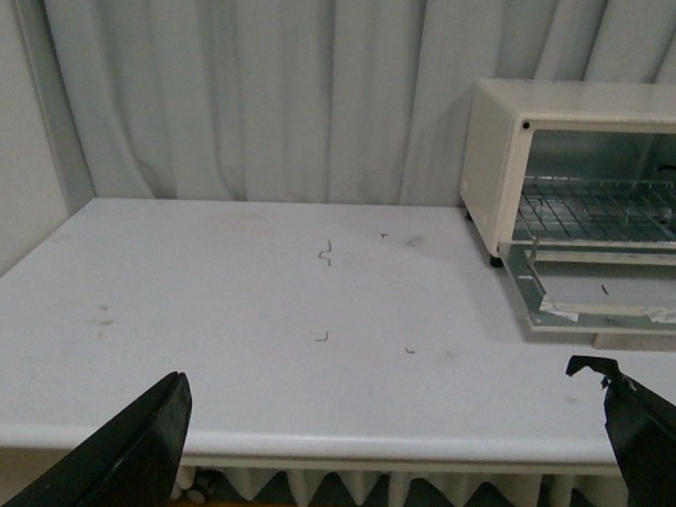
> Which would the camera see as farther away: pixel <601, 231> or pixel <220, 310>?
pixel <601, 231>
> Tell me the distance from the viewpoint to the oven located at <496, 147>. In metres, please.
0.607 m
> Is pixel <44, 90> at less than 1 m from the camera? True or false?
true
> Report the point-to-point distance between pixel <516, 345> and the oven located at <496, 147>. In metres, please.
0.234 m
> which is nearer, pixel <516, 345> or pixel <493, 114>
pixel <516, 345>
> In the actual world, pixel <44, 90> is how far from pixel <13, 370> (metres)?
0.402 m
> Of pixel <13, 370> and pixel <402, 127>, which is a longer way from the camera?
pixel <402, 127>
> Not the pixel distance, the real one: how far is pixel <601, 231> from pixel <402, 127> (metres)?
0.301 m
